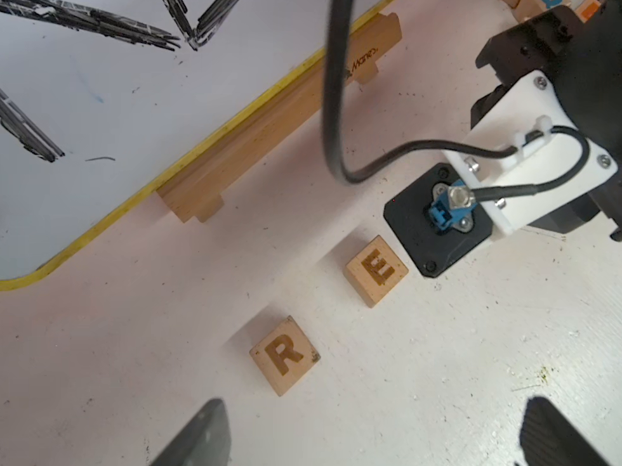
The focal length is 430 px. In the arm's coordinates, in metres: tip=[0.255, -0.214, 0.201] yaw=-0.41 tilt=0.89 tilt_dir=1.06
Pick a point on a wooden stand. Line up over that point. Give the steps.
Wooden stand: at (190, 193)
Where the gripper would land: (338, 397)
Error right in the image: about -0.092 m
Error up in the image: about 0.103 m
Image right, in the arm's axes = (cos(yaw), sin(yaw)) = (cos(-0.41), sin(-0.41)) = (0.917, -0.399)
Image up, in the arm's axes = (-sin(yaw), cos(yaw)) = (0.399, 0.917)
Move = error right * image right + error up * image up = -0.092 * (0.917, -0.399) + 0.103 * (0.399, 0.917) = (-0.043, 0.131) m
Target = tip + move = (0.255, -0.214) + (-0.043, 0.131) = (0.212, -0.083) m
Length of the move = sqrt((-0.043)^2 + 0.131^2) = 0.138 m
Lined up before the move (within 0.02 m)? 0.138 >= 0.02, so no
